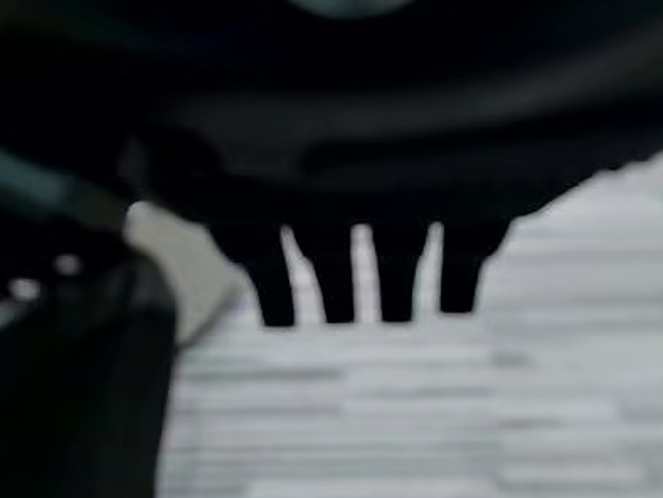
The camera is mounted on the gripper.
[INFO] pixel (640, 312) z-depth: 30.5 inches.
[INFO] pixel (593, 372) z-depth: 27.6 inches.
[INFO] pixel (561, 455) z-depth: 24.1 inches.
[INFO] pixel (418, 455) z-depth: 25.5 inches.
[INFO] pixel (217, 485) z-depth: 26.3 inches.
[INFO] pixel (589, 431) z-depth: 24.8 inches.
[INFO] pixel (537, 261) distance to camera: 35.8 inches.
